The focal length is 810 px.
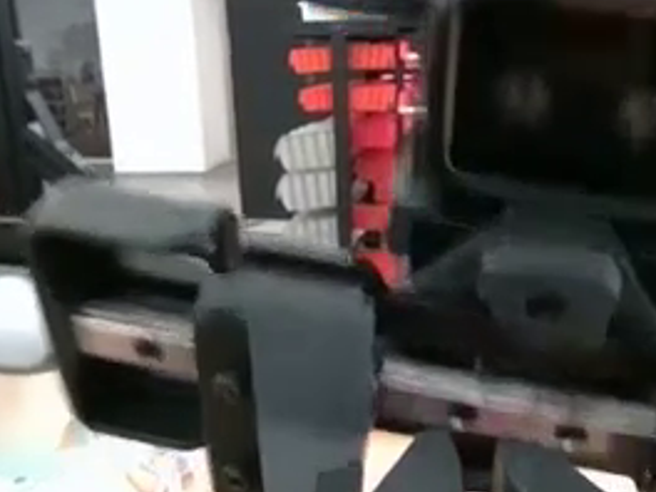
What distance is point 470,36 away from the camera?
0.121m

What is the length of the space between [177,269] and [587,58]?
0.078m

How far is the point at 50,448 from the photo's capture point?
52.3 centimetres

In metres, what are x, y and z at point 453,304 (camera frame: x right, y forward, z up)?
(0.023, 0.145, -0.011)

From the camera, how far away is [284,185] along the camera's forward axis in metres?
2.926

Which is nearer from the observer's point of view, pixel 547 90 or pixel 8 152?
pixel 547 90

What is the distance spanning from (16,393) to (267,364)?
378 millimetres

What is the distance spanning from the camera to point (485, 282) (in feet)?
0.463

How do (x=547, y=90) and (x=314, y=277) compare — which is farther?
(x=314, y=277)

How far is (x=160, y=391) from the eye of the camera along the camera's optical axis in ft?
0.570

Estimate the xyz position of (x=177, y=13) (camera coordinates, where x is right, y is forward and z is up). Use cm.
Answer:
(-86.0, 491.3, 134.0)

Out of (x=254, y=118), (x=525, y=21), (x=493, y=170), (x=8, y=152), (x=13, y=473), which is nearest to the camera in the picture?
(x=525, y=21)

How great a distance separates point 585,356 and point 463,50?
0.191 ft

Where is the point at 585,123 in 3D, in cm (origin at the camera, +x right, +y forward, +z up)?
(4.1, 12.8, 2.0)

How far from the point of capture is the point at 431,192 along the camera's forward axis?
145 mm

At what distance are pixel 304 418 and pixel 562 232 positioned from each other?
0.186 feet

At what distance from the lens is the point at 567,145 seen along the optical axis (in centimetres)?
13.2

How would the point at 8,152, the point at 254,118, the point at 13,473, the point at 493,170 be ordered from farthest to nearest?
the point at 254,118 → the point at 8,152 → the point at 13,473 → the point at 493,170

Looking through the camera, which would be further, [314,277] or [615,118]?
[314,277]

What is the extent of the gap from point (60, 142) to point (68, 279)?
1.644ft

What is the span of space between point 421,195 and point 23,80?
531mm

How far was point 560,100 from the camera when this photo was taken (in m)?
0.126

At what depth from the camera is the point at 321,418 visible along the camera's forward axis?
4.94 inches
